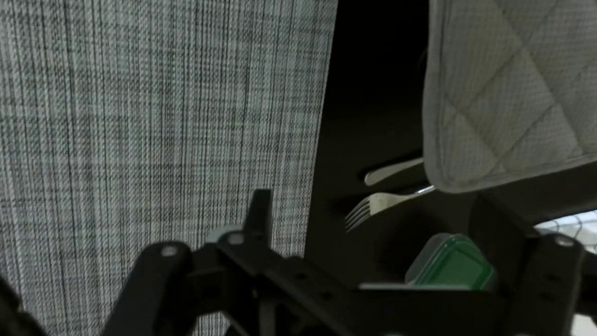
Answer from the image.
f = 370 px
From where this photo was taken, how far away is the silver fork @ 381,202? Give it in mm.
Estimated at 361 mm.

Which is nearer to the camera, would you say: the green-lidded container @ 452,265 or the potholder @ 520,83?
It looks like the potholder is nearer.

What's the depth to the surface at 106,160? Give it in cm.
About 25.7 cm from the camera.

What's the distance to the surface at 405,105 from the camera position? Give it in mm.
Roughly 334 mm from the viewpoint.

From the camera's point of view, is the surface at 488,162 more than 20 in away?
No.

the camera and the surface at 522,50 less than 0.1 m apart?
No.

